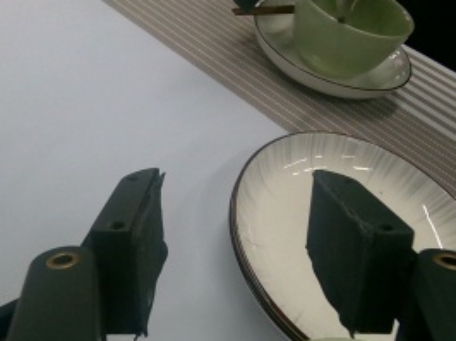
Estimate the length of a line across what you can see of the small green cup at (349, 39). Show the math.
True span: about 10.6 cm
Edge pixels: (294, 39), (407, 39)
Apparent span = 407 - 294 = 113 px
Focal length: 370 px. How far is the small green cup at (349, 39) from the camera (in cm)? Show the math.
Depth = focal length * true span / apparent span = 370 * 10.6 / 113 = 34.7 cm
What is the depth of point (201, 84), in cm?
35.0
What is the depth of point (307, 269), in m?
0.239
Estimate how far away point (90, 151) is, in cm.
27.2
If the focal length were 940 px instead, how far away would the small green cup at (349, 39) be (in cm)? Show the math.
Depth = focal length * true span / apparent span = 940 * 10.6 / 113 = 88.2 cm
